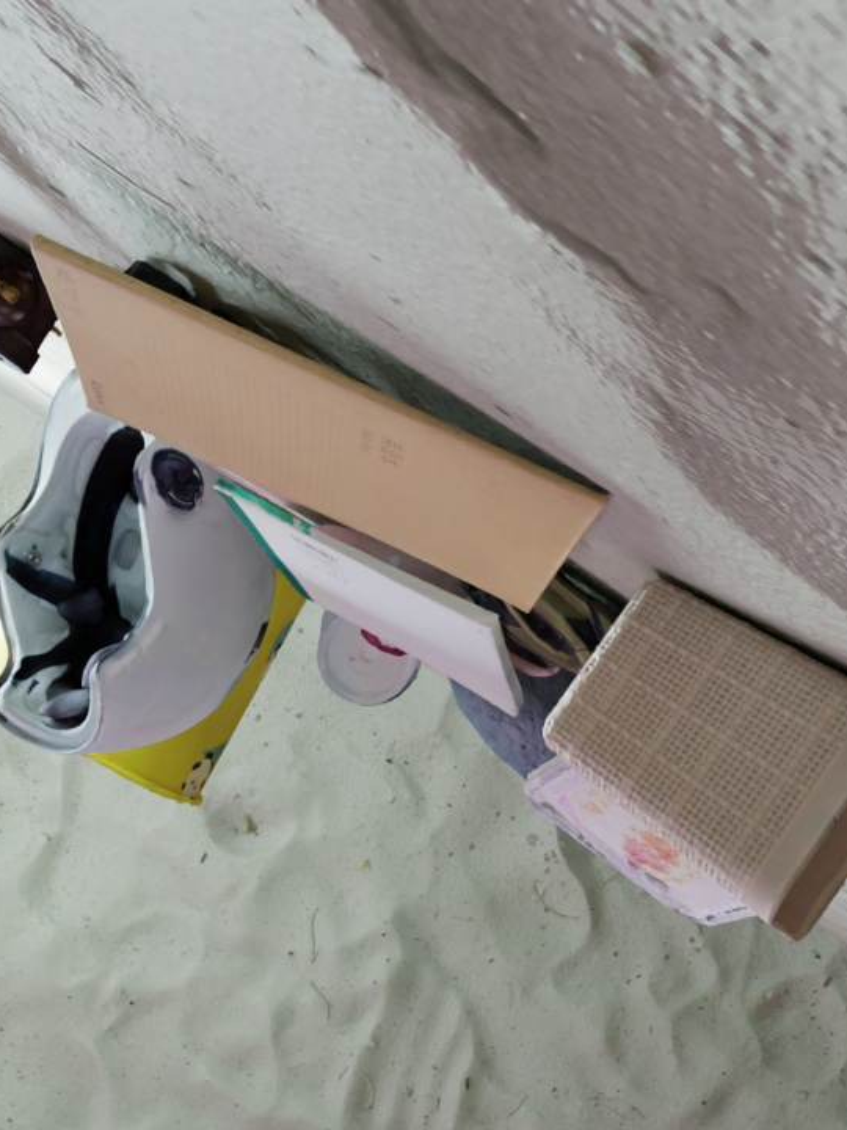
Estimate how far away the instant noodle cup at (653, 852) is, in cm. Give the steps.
Opposite edges: (535, 770), (732, 922)
Real size ≈ 13.3 cm
Size in pixels = sqrt((732 - 535)^2 + (922 - 770)^2) = 249 px
Focal length ≈ 1440 px
Distance = focal length * real size / size in pixels = 1440 * 13.3 / 249 = 76.9 cm
